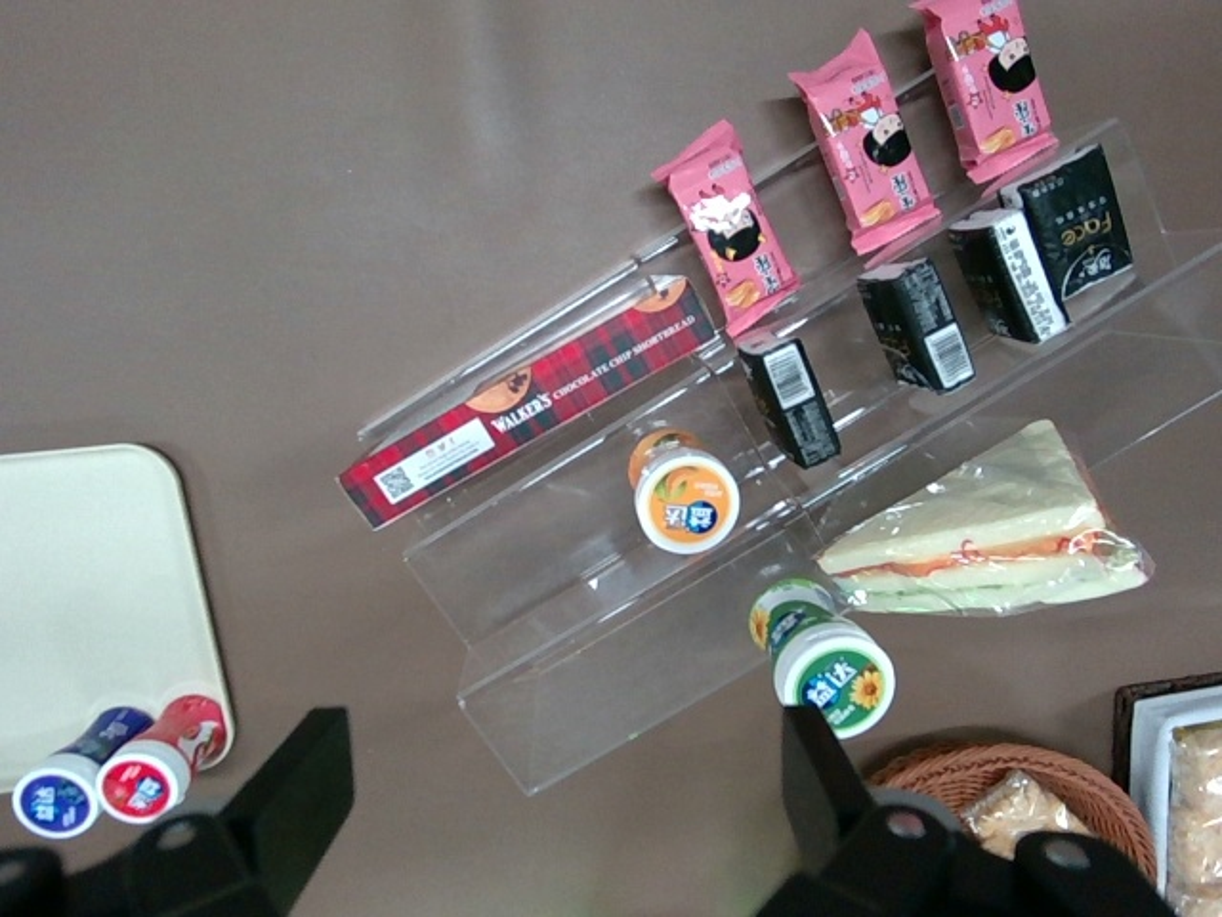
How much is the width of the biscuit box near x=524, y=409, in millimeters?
39mm.
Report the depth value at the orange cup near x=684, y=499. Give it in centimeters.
38.9cm.
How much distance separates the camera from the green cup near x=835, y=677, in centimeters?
34.9cm.
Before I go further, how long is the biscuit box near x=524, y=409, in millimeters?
235mm.
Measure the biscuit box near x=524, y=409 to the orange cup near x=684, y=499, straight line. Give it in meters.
0.113m.
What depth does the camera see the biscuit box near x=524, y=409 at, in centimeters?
43.4cm.
